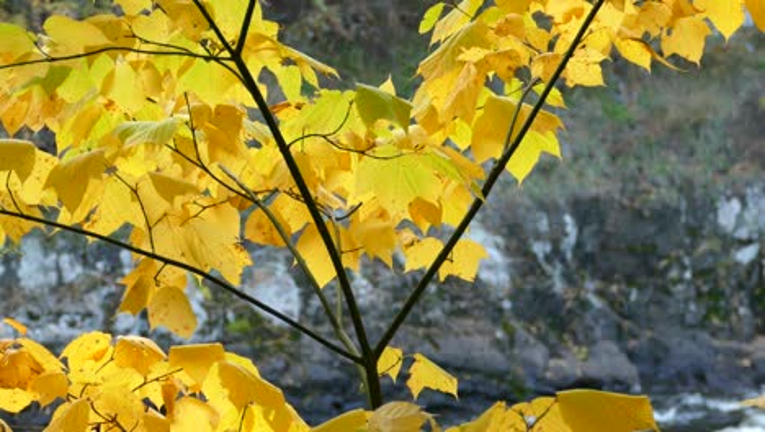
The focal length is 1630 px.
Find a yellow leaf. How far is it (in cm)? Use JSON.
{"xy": [398, 179], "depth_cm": 209.9}
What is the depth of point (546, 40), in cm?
230.5
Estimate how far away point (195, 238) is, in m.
2.157
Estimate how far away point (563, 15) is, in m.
2.277
